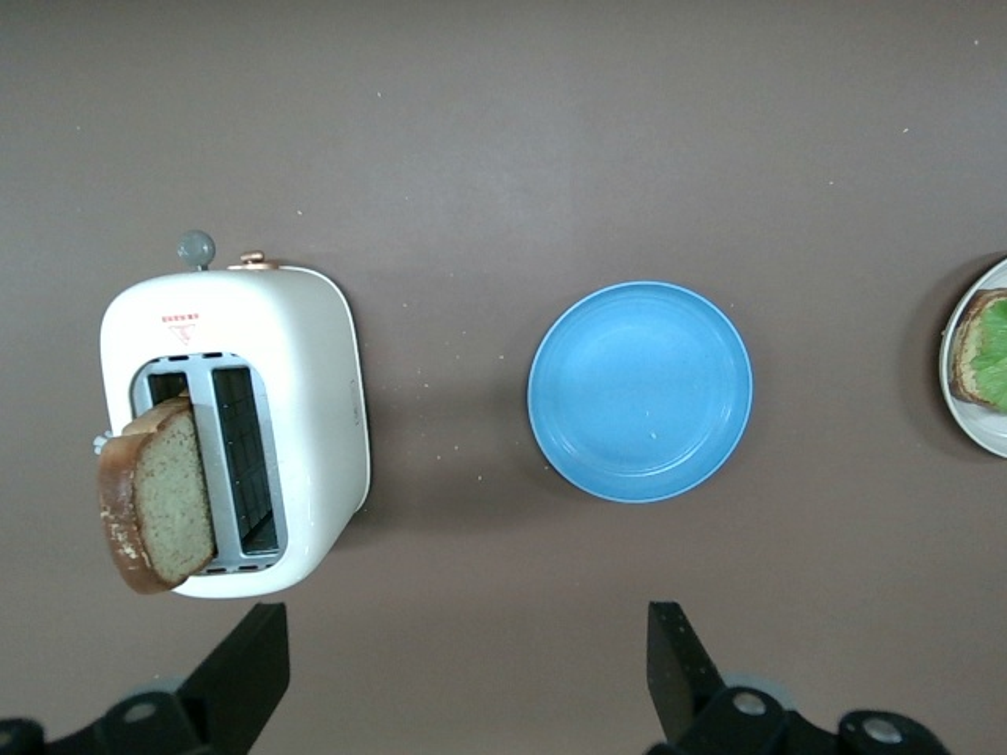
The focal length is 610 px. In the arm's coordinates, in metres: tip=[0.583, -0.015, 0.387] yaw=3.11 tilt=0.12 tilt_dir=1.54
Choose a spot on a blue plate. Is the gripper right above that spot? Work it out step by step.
Blue plate: at (641, 370)
Spot straight below the gripper: (497, 365)
Gap right in the picture ~ 0.129 m
Gap up in the picture ~ -0.007 m
Picture right, in the arm's axes = (cos(yaw), sin(yaw)) = (cos(3.11), sin(3.11)) = (-1.000, 0.032)
Picture up, in the arm's axes = (-sin(yaw), cos(yaw)) = (-0.032, -1.000)
Move = gap right * picture right + gap up * picture up = 0.129 * (-1.000, 0.032) + (-0.007) * (-0.032, -1.000) = (-0.129, 0.011) m
New position = tip + move = (0.583, -0.015) + (-0.129, 0.011) = (0.454, -0.004) m
Length of the move = sqrt((-0.129)**2 + 0.011**2) = 0.129 m
Lined up (within 0.02 m)? 0.129 >= 0.02, so no
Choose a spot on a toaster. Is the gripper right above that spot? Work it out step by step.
Toaster: at (254, 337)
Spot straight below the gripper: (497, 365)
Gap right in the picture ~ -0.151 m
Gap up in the picture ~ 0.049 m
Picture right, in the arm's axes = (cos(yaw), sin(yaw)) = (cos(3.11), sin(3.11)) = (-1.000, 0.032)
Picture up, in the arm's axes = (-sin(yaw), cos(yaw)) = (-0.032, -1.000)
Move = gap right * picture right + gap up * picture up = -0.151 * (-1.000, 0.032) + 0.049 * (-0.032, -1.000) = (0.149, -0.054) m
New position = tip + move = (0.583, -0.015) + (0.149, -0.054) = (0.732, -0.069) m
Length of the move = sqrt(0.149**2 + (-0.054)**2) = 0.158 m
Lined up (within 0.02 m)? 0.158 >= 0.02, so no
